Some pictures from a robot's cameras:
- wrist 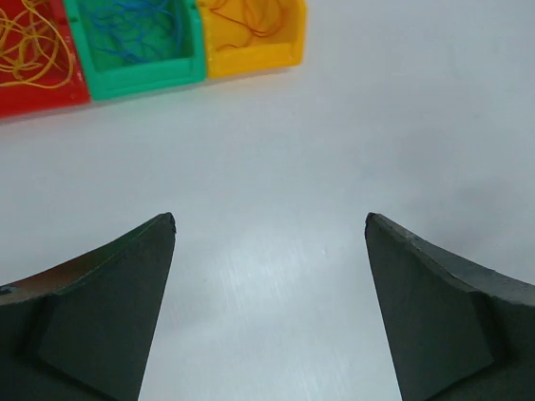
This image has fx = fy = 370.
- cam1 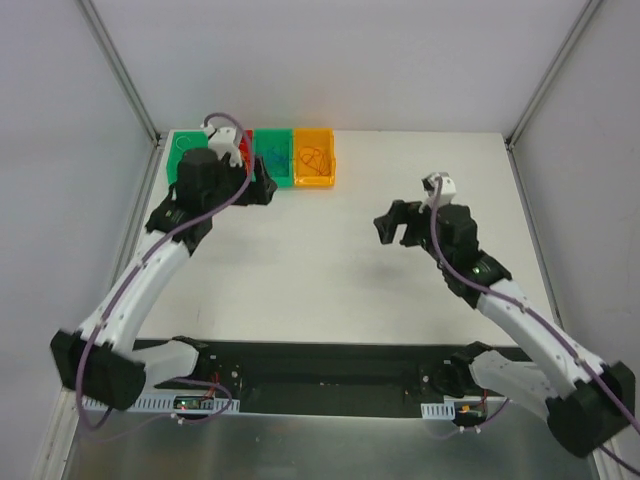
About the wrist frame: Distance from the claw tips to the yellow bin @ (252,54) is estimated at three hundred sixteen millimetres.
